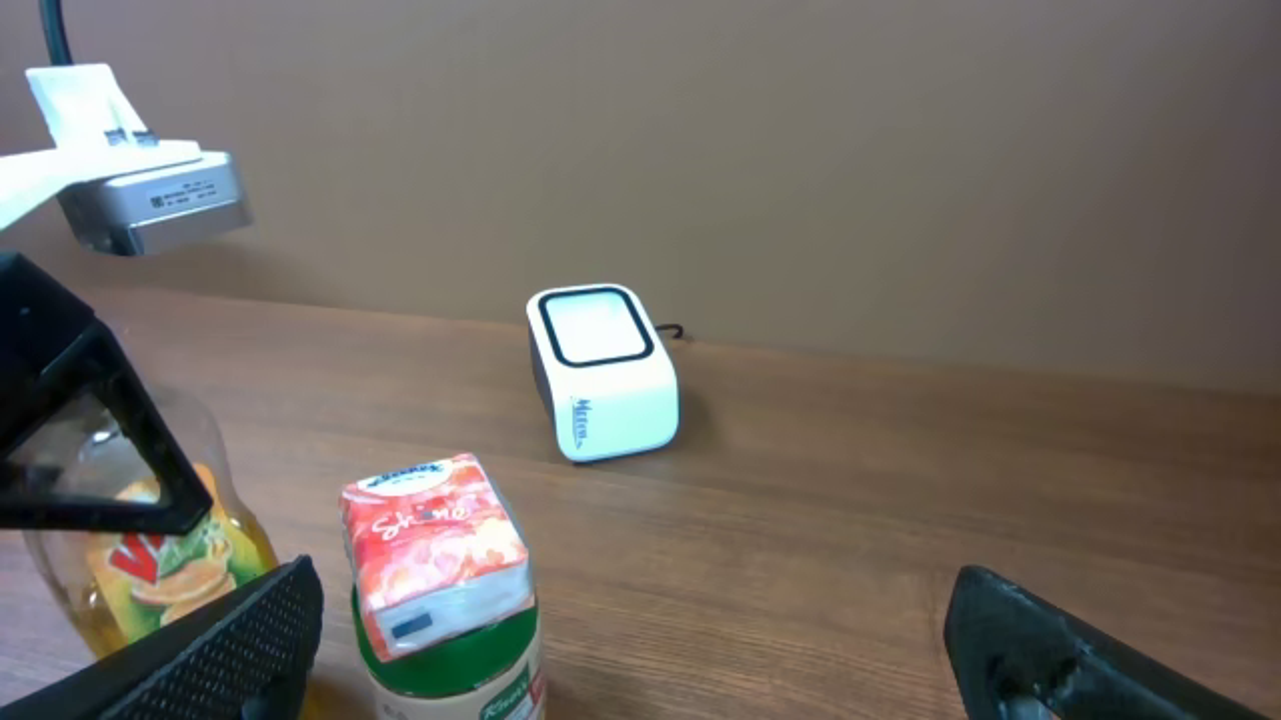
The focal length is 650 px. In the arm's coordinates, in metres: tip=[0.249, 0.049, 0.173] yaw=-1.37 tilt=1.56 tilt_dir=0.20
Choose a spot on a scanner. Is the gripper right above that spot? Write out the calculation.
Scanner: pixel (601, 373)
Spot straight below the gripper: below the picture
Offset right in the picture: about -0.024 m
Offset up in the picture: about 0.324 m
Picture right, in the arm's axes = (cos(yaw), sin(yaw)) = (cos(-1.37), sin(-1.37)) = (0.199, -0.980)
Picture up, in the arm's axes = (-sin(yaw), cos(yaw)) = (0.980, 0.199)
Move = offset right * picture right + offset up * picture up = -0.024 * (0.199, -0.980) + 0.324 * (0.980, 0.199) = (0.313, 0.088) m
Target = tip + move = (0.249, 0.049) + (0.313, 0.088) = (0.562, 0.137) m
Length of the move = sqrt(0.313^2 + 0.088^2) = 0.325 m
Lined up (within 0.02 m)? 0.325 >= 0.02, so no
